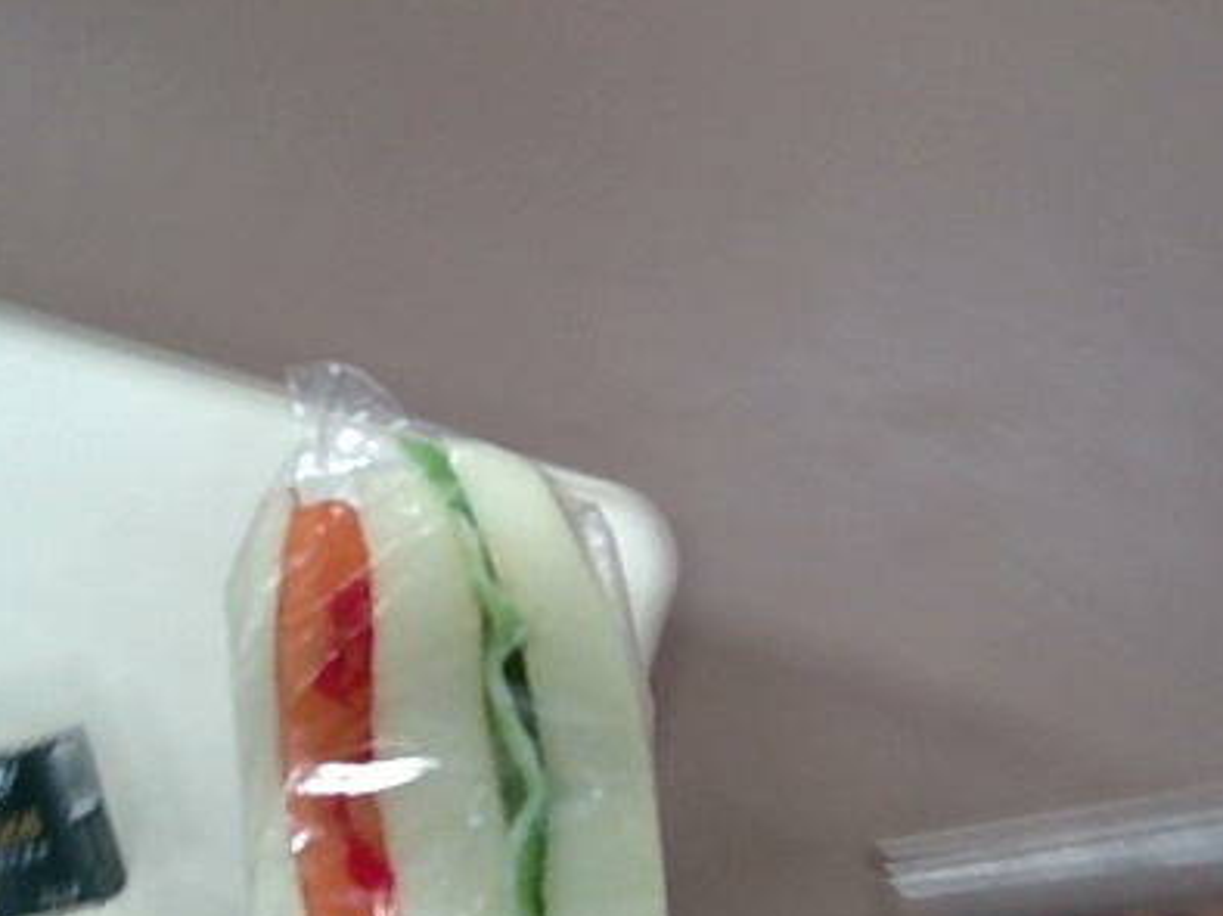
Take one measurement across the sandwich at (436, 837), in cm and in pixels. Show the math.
Physical size ≈ 4.0 cm
Endpoints: (247, 852), (656, 820)
Size in pixels = √((656 − 247)² + (852 − 820)²) = 410 px
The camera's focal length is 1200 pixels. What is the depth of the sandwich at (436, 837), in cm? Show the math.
Depth = focal length × physical size / size in pixels = 1200 × 4.0 / 410 = 11.7 cm
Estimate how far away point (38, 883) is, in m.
0.484
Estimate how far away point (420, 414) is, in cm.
48.1
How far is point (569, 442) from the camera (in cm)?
47.5
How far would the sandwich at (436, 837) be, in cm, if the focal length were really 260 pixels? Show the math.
Depth = focal length × physical size / size in pixels = 260 × 4.0 / 410 = 2.5 cm
